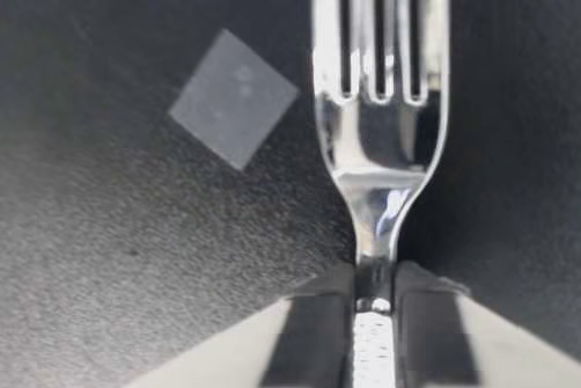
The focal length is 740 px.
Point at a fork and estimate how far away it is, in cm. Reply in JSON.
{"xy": [376, 129], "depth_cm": 13.0}
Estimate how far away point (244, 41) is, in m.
0.144
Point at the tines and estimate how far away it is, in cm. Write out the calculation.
Position in the image: (357, 46)
Opposite edges: (314, 52), (447, 52)
Apparent size = 447 - 314 = 133 px
Physical size ≈ 2.3 cm
Distance from the camera = focal length × physical size / apparent size = 740 × 2.3 / 133 = 12.8 cm
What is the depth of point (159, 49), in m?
0.146
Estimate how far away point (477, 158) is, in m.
0.150
